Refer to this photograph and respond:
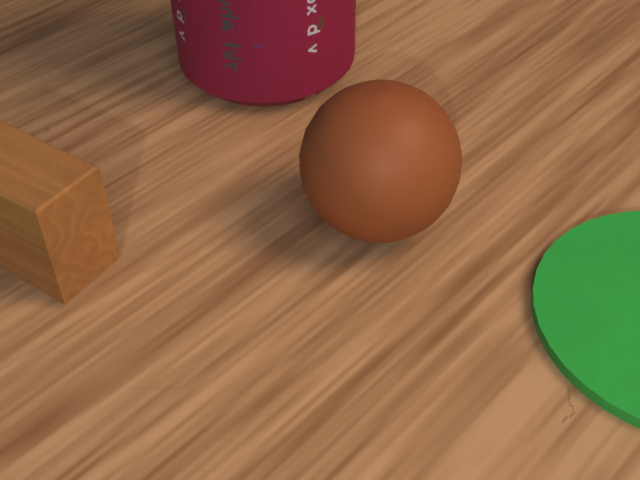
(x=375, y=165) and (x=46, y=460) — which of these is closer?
(x=46, y=460)

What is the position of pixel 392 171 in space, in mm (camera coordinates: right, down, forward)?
(22, -21, 265)

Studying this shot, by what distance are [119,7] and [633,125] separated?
0.247 meters

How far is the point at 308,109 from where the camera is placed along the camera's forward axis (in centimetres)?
36.1

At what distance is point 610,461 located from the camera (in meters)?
0.239

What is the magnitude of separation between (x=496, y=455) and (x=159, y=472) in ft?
0.306

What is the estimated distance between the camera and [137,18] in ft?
1.366

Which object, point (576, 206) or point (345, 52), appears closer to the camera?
point (576, 206)

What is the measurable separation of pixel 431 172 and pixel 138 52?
18.3 cm

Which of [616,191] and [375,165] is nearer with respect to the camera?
[375,165]

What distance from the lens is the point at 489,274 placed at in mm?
291

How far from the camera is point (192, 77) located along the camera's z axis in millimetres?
362

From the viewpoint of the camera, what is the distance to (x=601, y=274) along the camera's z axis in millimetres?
285

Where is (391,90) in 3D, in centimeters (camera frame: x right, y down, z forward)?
(2.3, -4.7, 27.4)

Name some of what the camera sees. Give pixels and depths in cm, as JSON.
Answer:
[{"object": "ball", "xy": [380, 161], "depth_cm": 26.4}]

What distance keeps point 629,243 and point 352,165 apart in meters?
0.103

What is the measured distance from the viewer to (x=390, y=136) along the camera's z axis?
0.869 feet

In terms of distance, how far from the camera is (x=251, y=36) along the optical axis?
333 millimetres
